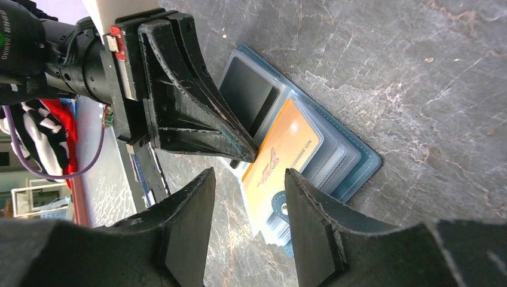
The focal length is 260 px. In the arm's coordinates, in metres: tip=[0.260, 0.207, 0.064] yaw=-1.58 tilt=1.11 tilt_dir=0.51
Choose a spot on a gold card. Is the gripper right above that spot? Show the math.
Gold card: at (291, 143)
Going straight down, the gripper lands at: (306, 167)
Offset right in the picture ≈ 0.000 m
Offset up in the picture ≈ 0.018 m
Picture right, in the arm's axes = (cos(yaw), sin(yaw)) = (cos(-1.58), sin(-1.58)) = (-0.009, -1.000)
Picture up, in the arm's axes = (-sin(yaw), cos(yaw)) = (1.000, -0.009)
Move = offset right × picture right + offset up × picture up = 0.000 × (-0.009, -1.000) + 0.018 × (1.000, -0.009) = (0.018, 0.000) m
New position = tip + move = (0.260, 0.207) + (0.018, 0.000) = (0.278, 0.207) m
Length of the move = √(0.018² + 0.000²) = 0.018 m
Lined up (within 0.02 m)? 0.018 < 0.02, so yes
